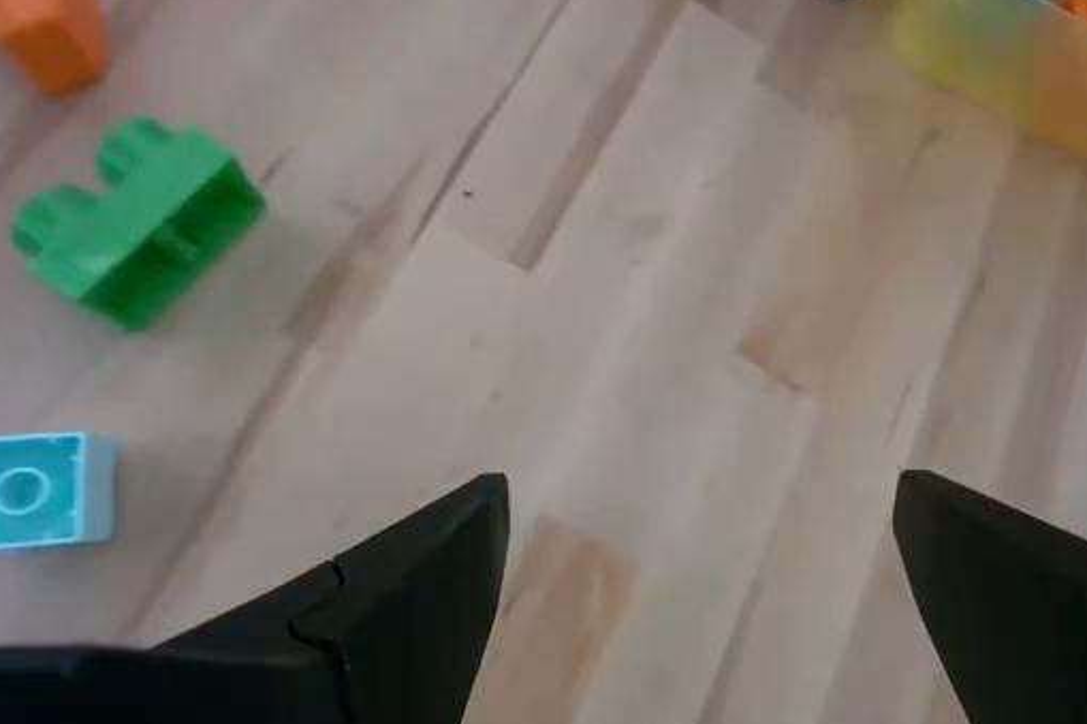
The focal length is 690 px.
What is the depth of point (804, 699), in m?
0.27
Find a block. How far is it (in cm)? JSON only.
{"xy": [35, 479], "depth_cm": 19.7}
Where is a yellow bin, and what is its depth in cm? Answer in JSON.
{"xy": [989, 39], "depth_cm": 31.2}
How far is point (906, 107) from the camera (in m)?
0.34
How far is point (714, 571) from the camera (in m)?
0.27
